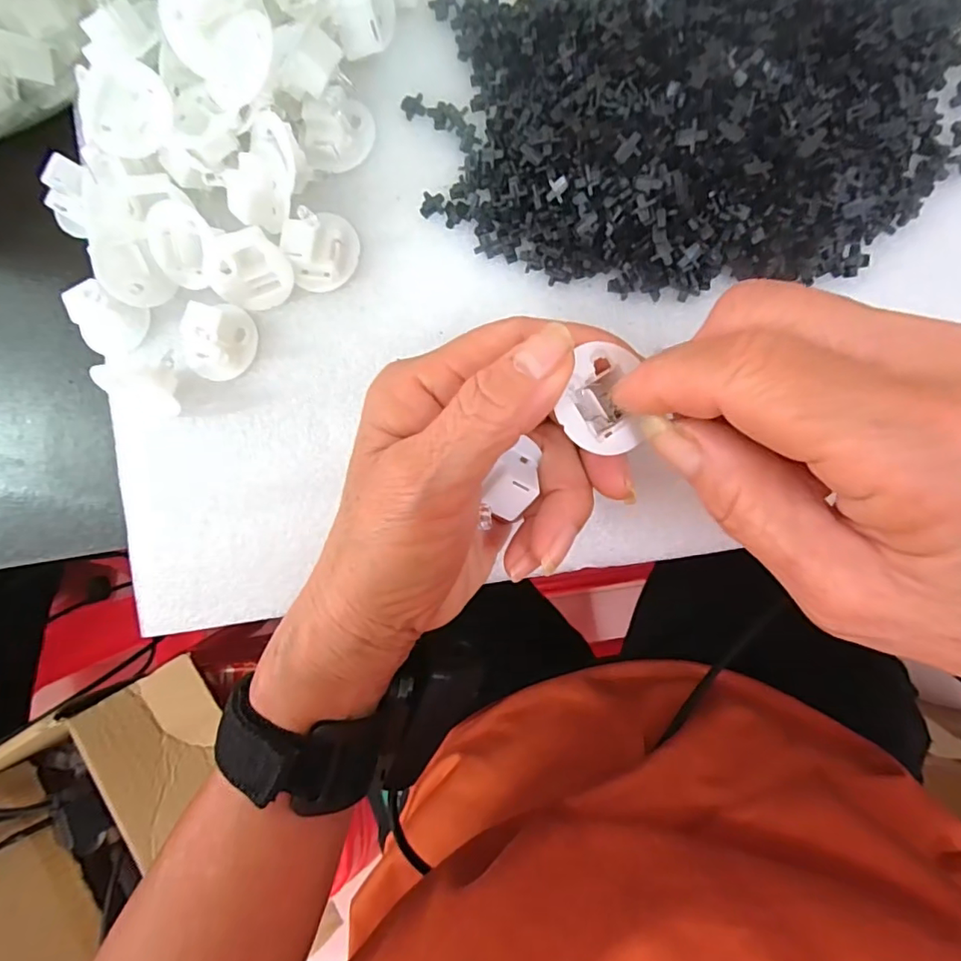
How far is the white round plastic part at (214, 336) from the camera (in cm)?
22.6
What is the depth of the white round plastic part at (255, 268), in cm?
22.5
